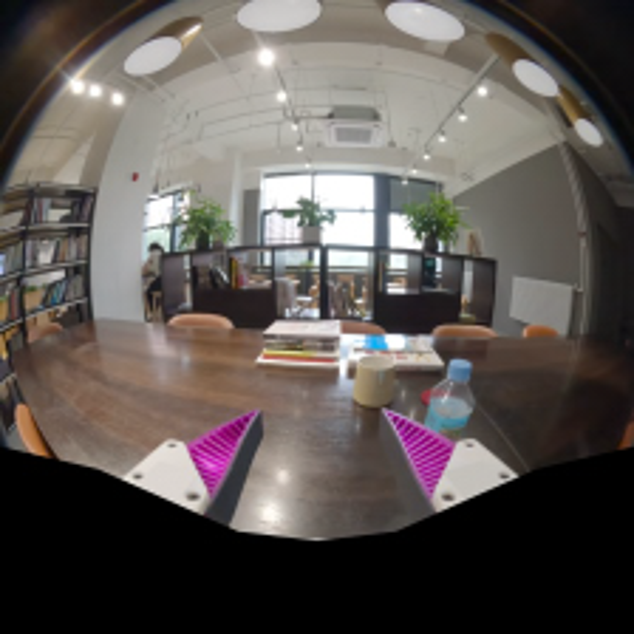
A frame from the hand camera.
Q1. How far does the tan paper cup lie from the point of view of this shot? Answer in a sentence.
A1. Relative to the camera, the tan paper cup sits at a depth of 0.47 m.

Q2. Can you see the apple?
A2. no

Q3. Can you see the dark wooden table?
A3. yes

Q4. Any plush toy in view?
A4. no

